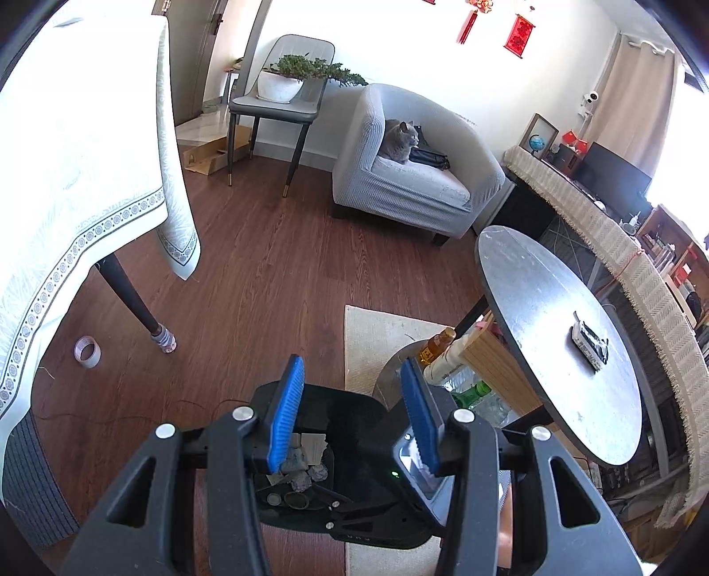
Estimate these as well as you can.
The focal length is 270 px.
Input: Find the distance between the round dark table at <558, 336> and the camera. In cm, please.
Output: ~28 cm
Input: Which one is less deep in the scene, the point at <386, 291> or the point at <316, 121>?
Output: The point at <386, 291>
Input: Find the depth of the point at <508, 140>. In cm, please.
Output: ~139 cm
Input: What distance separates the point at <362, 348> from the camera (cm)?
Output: ~81 cm
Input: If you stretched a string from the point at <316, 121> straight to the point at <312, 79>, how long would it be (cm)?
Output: ~29 cm
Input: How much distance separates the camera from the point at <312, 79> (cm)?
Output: ~110 cm
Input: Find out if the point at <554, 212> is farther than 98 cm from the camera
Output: Yes
